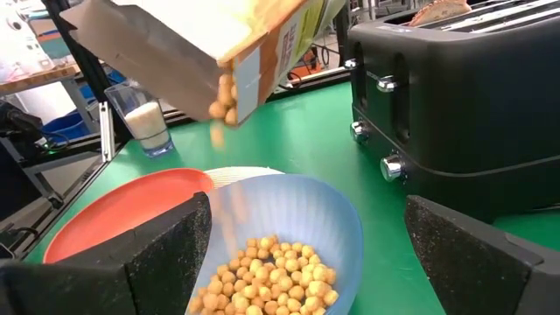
- By how much should the gripper move forward to bring its tips level with the blue bowl at pixel (284, 205)? Round it.
- 15 cm
